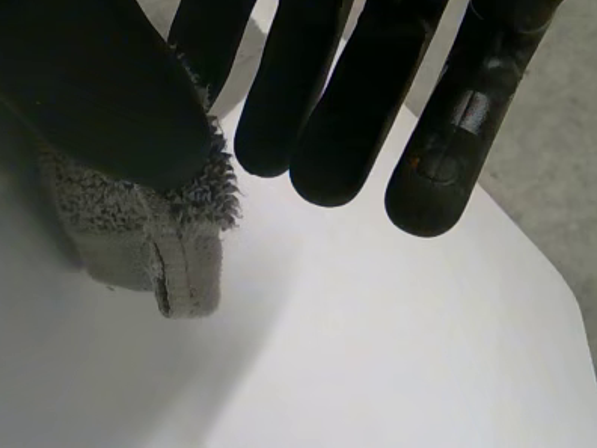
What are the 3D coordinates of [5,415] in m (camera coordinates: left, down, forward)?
(0.074, 0.049, 0.144)

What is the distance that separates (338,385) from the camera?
25.2 cm

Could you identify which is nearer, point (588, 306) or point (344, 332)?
point (344, 332)

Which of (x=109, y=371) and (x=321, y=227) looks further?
(x=321, y=227)

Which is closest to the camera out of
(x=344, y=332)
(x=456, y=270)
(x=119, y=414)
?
(x=119, y=414)

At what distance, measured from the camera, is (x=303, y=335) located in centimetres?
25.5

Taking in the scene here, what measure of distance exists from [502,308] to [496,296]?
0.010 meters

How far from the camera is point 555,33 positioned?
60.0 cm

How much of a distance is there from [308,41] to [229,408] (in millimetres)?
124

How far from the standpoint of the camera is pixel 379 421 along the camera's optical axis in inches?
10.15

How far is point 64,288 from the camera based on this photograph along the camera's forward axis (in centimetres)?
17.8

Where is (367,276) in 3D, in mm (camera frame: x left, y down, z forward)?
(-37, 29, 329)

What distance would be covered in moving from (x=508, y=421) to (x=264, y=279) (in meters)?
0.188

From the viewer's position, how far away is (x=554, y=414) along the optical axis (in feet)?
1.356

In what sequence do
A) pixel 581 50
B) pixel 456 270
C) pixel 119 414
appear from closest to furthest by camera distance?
pixel 119 414 < pixel 456 270 < pixel 581 50

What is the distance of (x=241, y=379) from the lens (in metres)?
0.212

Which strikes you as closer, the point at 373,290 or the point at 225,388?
the point at 225,388

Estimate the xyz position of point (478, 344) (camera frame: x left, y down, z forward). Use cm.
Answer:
(-11.3, 7.6, 38.5)

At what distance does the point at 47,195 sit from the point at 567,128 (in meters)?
0.569

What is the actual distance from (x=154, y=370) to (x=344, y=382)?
3.86 inches

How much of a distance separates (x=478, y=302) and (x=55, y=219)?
1.054 feet

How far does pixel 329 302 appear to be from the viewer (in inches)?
11.23

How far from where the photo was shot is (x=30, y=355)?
0.518 ft
